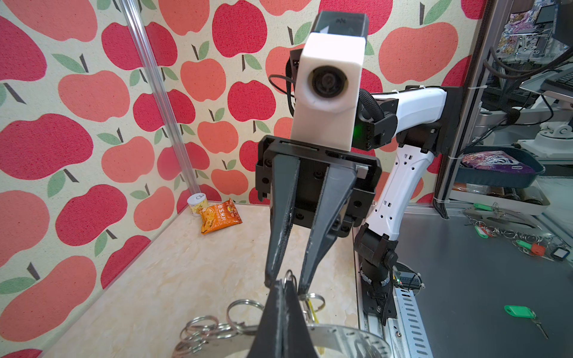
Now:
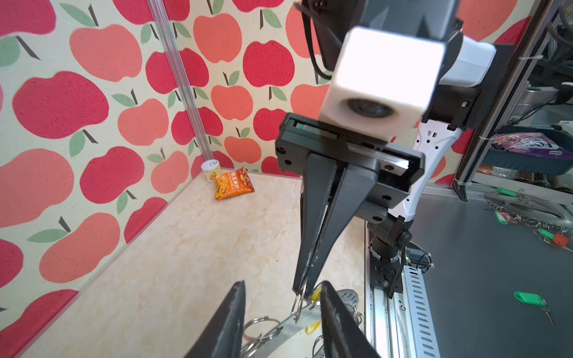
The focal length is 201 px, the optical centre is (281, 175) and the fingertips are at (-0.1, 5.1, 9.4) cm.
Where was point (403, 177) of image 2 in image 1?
[367, 179]
